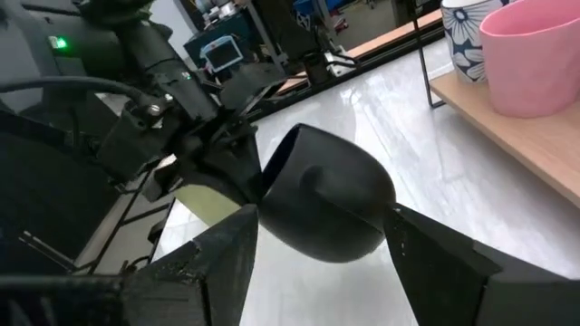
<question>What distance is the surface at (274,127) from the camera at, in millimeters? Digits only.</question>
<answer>651</answer>
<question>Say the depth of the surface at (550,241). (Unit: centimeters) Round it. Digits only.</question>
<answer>26</answer>
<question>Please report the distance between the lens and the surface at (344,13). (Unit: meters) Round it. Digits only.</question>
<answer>3.60</answer>
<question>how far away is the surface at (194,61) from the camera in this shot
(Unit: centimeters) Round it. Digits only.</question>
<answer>275</answer>
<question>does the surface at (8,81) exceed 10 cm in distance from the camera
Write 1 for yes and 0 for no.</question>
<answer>1</answer>
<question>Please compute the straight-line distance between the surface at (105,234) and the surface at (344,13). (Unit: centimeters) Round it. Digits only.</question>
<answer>361</answer>
